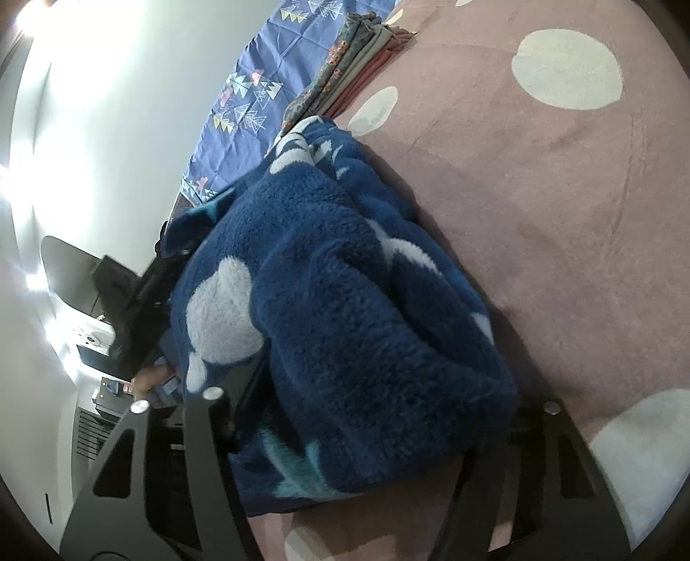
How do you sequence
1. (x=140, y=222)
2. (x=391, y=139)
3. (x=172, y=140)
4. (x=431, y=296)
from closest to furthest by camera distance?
(x=431, y=296) → (x=391, y=139) → (x=172, y=140) → (x=140, y=222)

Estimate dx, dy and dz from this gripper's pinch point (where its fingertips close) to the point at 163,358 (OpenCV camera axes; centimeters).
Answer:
(-18.0, 4.6, 7.8)

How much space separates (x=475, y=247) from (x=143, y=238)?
2065 millimetres

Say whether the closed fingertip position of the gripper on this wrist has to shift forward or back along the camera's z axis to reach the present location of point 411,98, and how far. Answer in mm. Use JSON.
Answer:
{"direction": "forward", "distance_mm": 48}

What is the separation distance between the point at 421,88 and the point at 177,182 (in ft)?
5.140

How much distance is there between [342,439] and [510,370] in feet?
0.207

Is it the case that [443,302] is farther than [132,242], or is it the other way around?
[132,242]

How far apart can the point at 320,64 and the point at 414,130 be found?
3.212 ft

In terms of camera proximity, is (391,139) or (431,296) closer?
(431,296)

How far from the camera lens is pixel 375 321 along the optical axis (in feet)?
0.207

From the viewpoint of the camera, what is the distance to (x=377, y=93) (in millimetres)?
233

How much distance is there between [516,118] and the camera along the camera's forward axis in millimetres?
95

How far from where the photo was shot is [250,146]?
1023 millimetres

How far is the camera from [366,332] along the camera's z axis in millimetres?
62

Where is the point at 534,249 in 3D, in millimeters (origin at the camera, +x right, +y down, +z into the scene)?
(72, -10, 82)

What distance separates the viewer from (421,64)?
0.176 metres

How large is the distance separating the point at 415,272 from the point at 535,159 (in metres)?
0.082

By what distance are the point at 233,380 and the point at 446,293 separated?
0.072m

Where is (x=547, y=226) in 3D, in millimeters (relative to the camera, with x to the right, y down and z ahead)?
(78, -18, 79)

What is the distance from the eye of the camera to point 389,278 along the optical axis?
76 mm

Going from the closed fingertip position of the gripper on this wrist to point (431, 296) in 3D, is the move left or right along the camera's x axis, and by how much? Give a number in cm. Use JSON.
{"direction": "right", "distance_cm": 2.3}

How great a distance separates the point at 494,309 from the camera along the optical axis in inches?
3.53

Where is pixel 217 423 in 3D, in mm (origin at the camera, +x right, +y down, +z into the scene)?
(-35, 41, 59)

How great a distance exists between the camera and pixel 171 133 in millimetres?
1069

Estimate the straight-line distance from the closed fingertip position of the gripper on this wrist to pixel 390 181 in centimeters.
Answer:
11.1

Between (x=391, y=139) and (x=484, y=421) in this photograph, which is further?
(x=391, y=139)

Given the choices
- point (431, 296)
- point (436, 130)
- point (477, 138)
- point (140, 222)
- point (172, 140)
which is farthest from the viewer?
point (140, 222)
